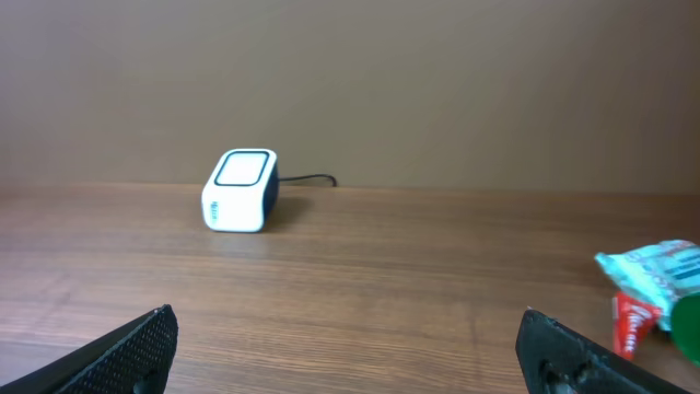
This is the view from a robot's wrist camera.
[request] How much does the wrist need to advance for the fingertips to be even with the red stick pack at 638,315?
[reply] 170 millimetres
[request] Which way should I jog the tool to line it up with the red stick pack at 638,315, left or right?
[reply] Right
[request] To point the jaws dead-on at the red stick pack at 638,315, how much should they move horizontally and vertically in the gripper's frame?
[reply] 258 millimetres to the right, 155 millimetres down
